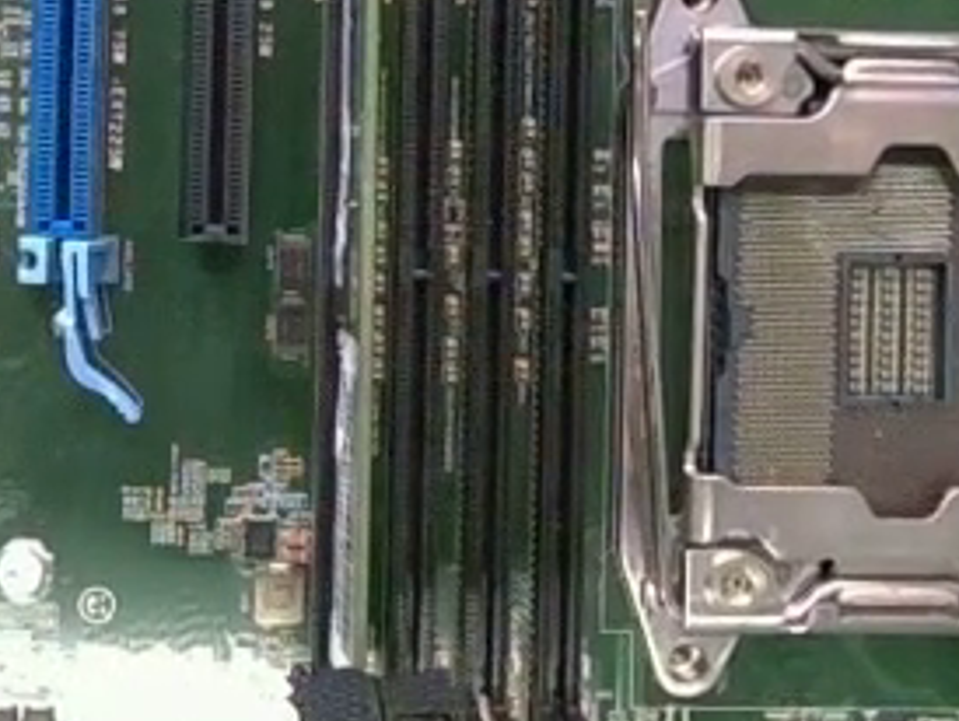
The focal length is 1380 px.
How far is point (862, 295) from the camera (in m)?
0.194
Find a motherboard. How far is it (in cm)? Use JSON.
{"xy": [138, 36], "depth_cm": 19.5}
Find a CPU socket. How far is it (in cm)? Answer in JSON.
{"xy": [897, 369], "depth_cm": 19.4}
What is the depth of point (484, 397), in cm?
19.3
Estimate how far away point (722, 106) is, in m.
0.192
